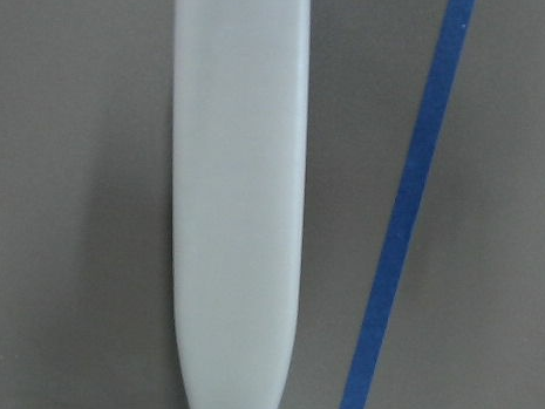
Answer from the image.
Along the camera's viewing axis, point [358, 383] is nine inches out.
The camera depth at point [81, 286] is eight inches.
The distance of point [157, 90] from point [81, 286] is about three inches.
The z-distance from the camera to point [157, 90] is eight inches.
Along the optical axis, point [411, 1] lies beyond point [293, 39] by two inches.
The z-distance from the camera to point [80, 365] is eight inches.
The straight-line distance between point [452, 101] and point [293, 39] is three inches.
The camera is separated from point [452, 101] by eight inches.
